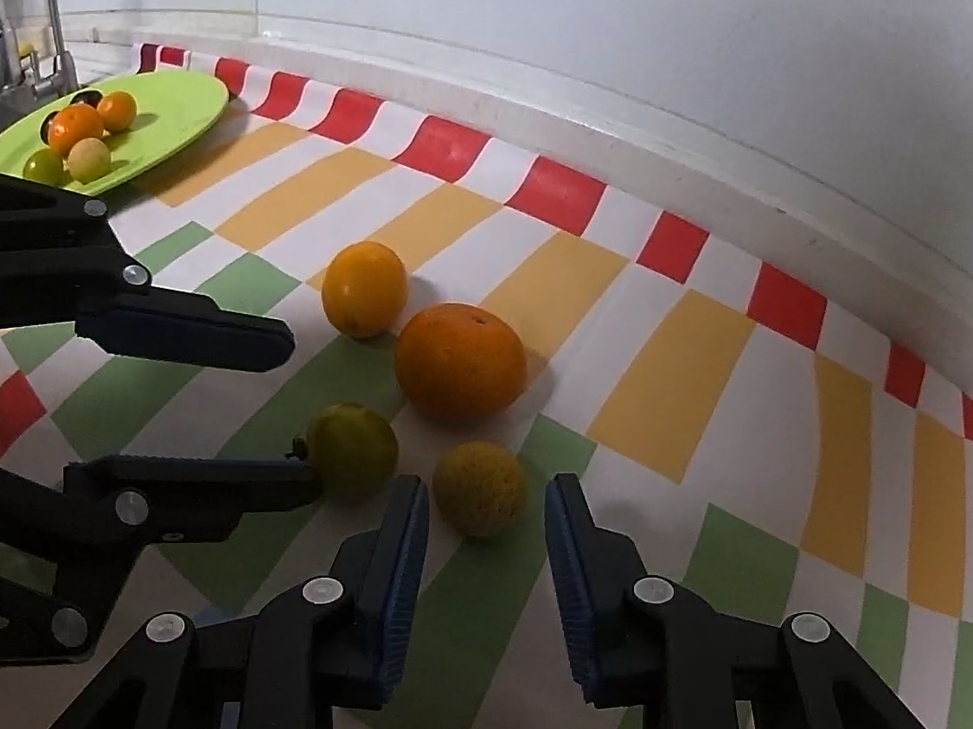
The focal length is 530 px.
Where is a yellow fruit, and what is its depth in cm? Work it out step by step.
Pixel: (480, 479)
Edge pixels: (455, 447), (505, 529)
Size in pixels = √((505 - 455)² + (529 - 447)²) = 96 px
Actual size ≈ 2.6 cm
Distance from the camera = focal length × actual size / size in pixels = 530 × 2.6 / 96 = 14.4 cm
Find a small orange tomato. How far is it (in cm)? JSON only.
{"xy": [115, 109], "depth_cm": 27.3}
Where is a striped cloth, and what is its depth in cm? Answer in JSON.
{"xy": [783, 460], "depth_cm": 18.1}
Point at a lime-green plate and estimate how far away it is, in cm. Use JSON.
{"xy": [177, 105], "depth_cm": 30.9}
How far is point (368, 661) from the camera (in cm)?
6.8
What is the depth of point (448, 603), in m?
0.134
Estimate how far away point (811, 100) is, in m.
0.205
